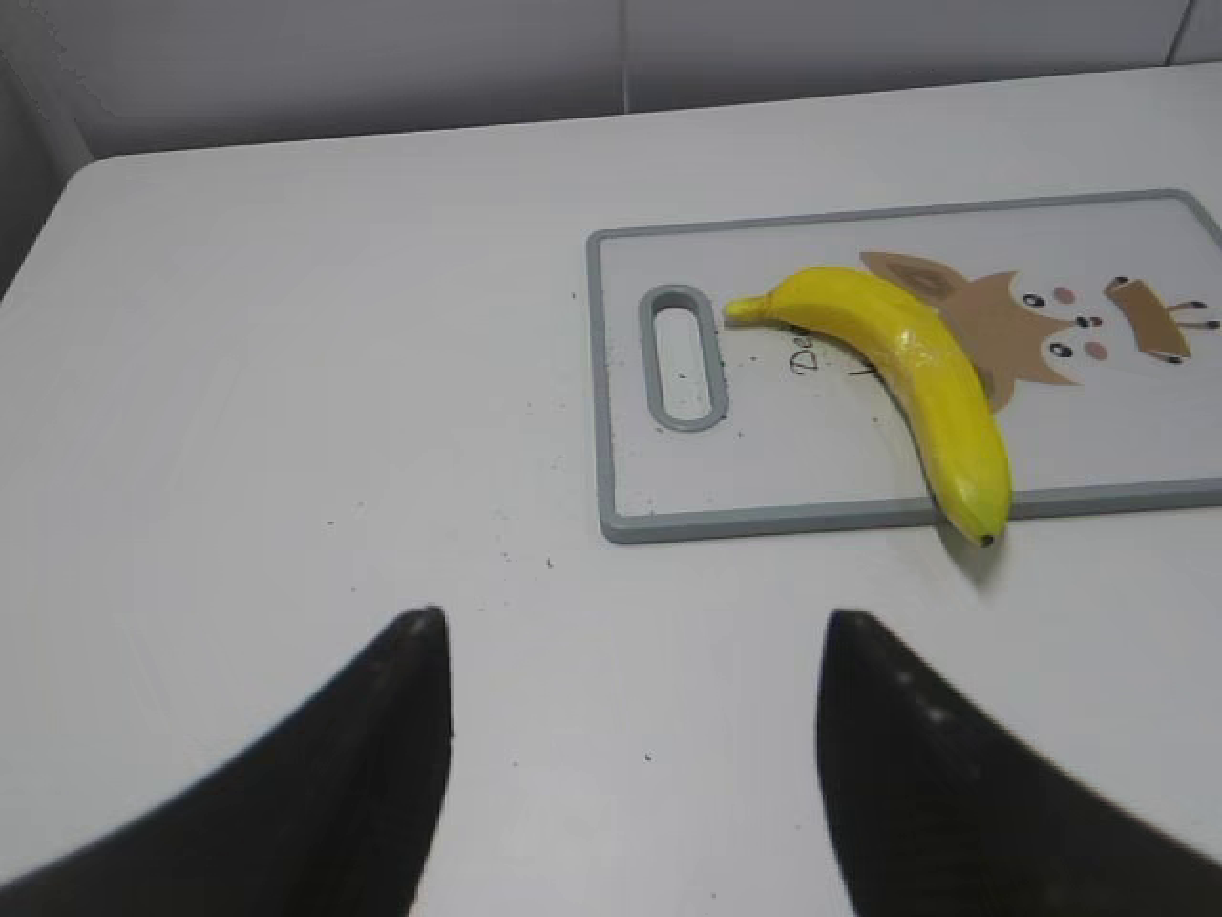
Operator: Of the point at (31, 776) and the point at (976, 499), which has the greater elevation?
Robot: The point at (976, 499)
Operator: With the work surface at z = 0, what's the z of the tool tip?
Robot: 24.0 cm
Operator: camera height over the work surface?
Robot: 35.1 cm
